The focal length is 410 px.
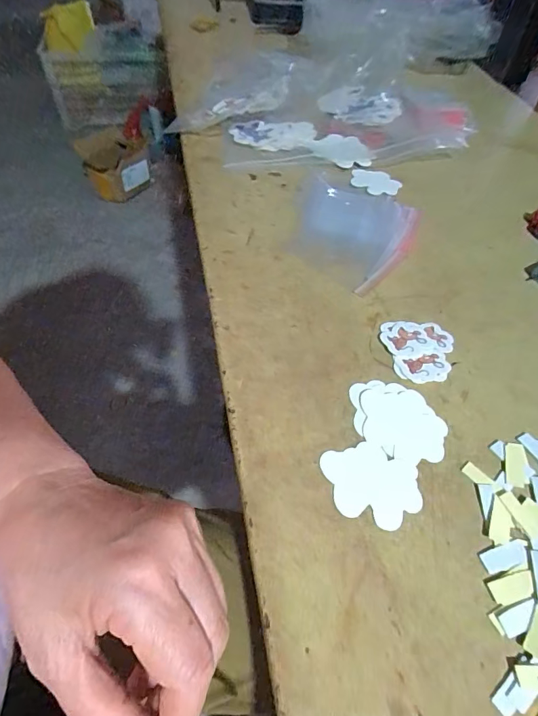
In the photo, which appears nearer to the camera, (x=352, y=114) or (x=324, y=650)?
(x=324, y=650)

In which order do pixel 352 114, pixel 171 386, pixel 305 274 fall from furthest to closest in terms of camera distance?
pixel 171 386 → pixel 352 114 → pixel 305 274

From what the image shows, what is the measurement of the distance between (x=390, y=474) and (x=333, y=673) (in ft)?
0.372

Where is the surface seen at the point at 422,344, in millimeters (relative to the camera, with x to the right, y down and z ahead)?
(126, -11, 338)

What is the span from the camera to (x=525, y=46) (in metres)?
0.755

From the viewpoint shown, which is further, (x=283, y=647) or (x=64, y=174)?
(x=64, y=174)

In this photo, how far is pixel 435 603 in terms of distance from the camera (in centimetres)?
22.7

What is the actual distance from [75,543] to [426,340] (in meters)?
0.286

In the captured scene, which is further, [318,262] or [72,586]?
[318,262]

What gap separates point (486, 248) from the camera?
43.1 centimetres

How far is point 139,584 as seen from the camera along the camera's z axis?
0.522 ft

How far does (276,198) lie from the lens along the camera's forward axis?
1.551 feet

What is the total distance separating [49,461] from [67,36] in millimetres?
2094

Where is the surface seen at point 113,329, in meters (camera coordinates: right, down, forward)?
(-0.491, -0.089, 1.305)

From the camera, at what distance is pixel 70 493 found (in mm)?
200

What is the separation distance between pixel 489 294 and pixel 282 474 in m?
0.269

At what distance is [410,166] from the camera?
0.533 m

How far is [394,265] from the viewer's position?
1.311 ft

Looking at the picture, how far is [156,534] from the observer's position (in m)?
0.176

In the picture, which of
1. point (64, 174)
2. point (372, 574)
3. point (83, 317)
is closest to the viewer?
point (372, 574)

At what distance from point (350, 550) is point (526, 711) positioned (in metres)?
0.104

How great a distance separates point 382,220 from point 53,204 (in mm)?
1529

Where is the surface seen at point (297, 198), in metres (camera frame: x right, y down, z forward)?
(0.033, -0.183, 0.473)
